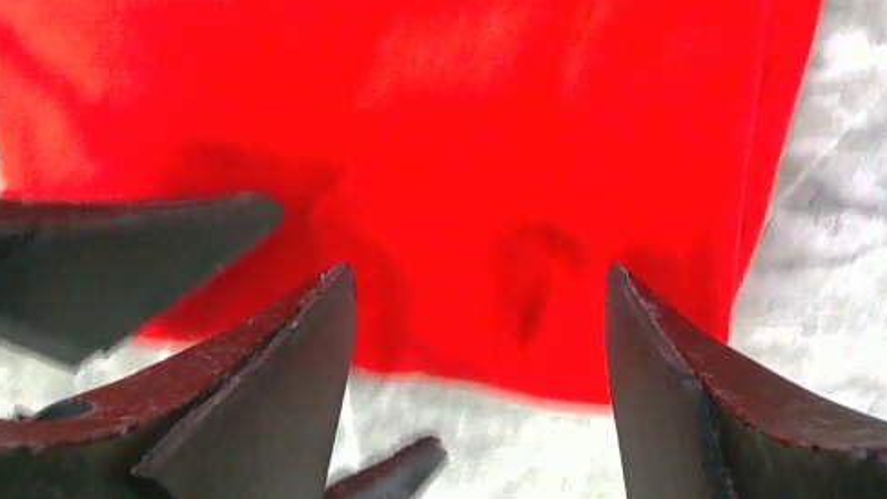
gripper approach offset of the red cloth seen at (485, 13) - 8.7cm.
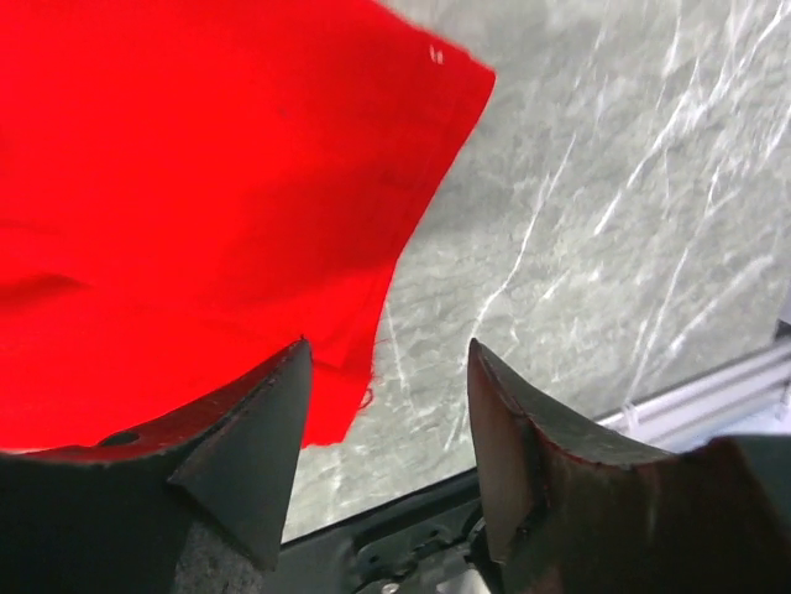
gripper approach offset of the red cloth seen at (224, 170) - 6.5cm.
